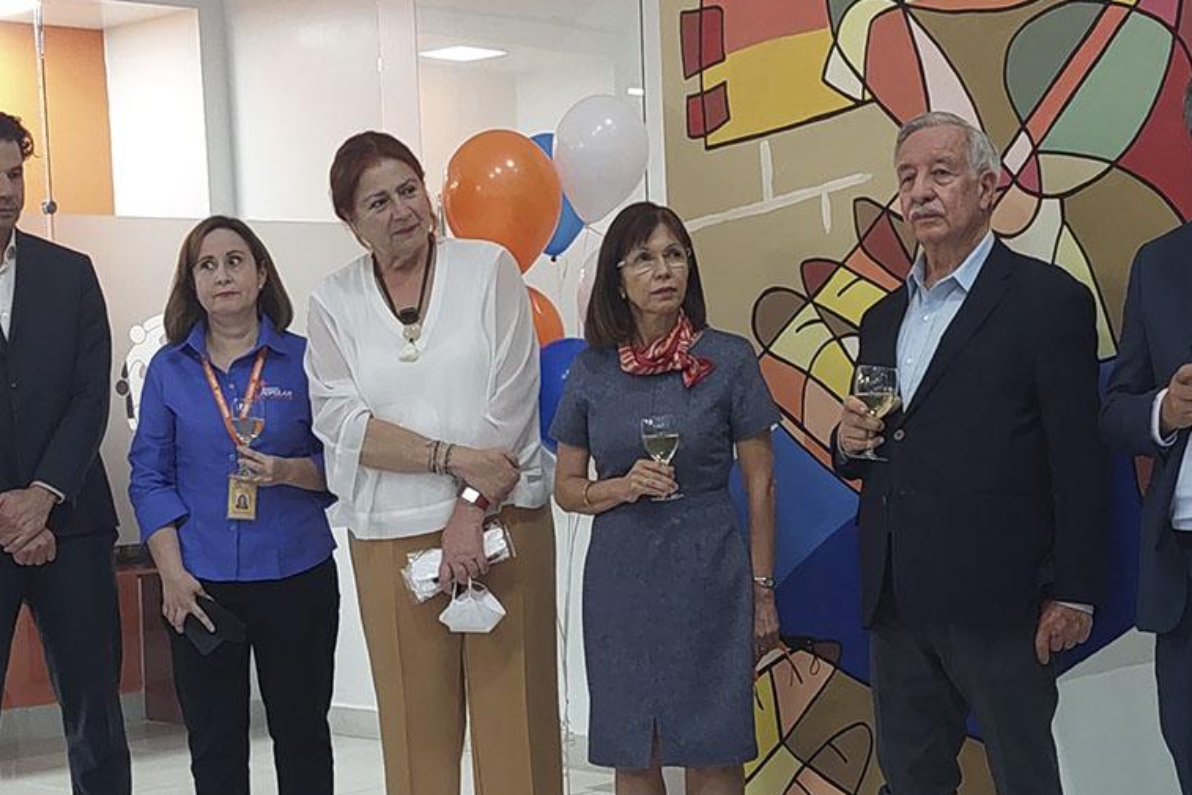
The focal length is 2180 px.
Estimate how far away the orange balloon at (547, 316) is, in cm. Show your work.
Endpoints: (533, 286), (547, 346)
Real span ≈ 15.7 cm
Apparent span = √((547 − 533)² + (346 − 286)²) = 62 px
Depth = focal length × real span ÷ apparent span = 2180 × 15.7 ÷ 62 = 552.0 cm
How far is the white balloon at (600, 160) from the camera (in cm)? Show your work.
Endpoints: (600, 95), (600, 223)
Real span ≈ 31.8 cm
Apparent span = 223 − 95 = 128 px
Depth = focal length × real span ÷ apparent span = 2180 × 31.8 ÷ 128 = 541.6 cm
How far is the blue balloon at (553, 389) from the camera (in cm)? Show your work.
Endpoints: (578, 338), (545, 444)
Real span ≈ 27.2 cm
Apparent span = √((578 − 545)² + (444 − 338)²) = 111 px
Depth = focal length × real span ÷ apparent span = 2180 × 27.2 ÷ 111 = 534.2 cm
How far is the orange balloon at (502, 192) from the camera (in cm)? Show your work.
Endpoints: (447, 164), (559, 221)
Real span ≈ 30.8 cm
Apparent span = √((559 − 447)² + (221 − 164)²) = 126 px
Depth = focal length × real span ÷ apparent span = 2180 × 30.8 ÷ 126 = 532.9 cm
